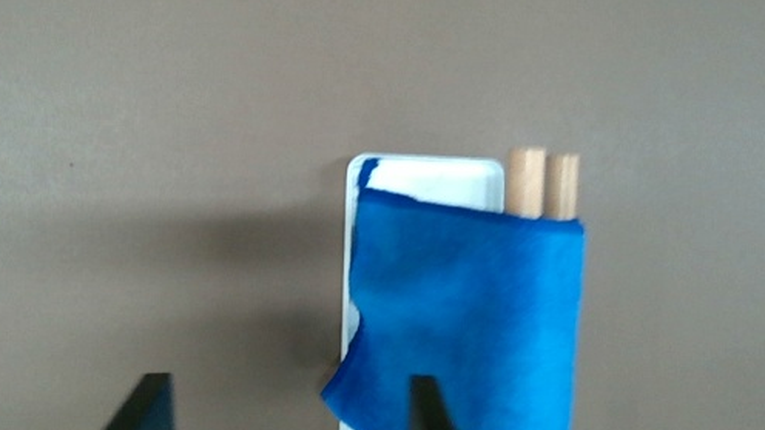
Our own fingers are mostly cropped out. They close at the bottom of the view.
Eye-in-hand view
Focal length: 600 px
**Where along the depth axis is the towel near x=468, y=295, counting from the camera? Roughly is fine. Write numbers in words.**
twenty-seven centimetres

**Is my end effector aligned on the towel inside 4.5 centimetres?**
no

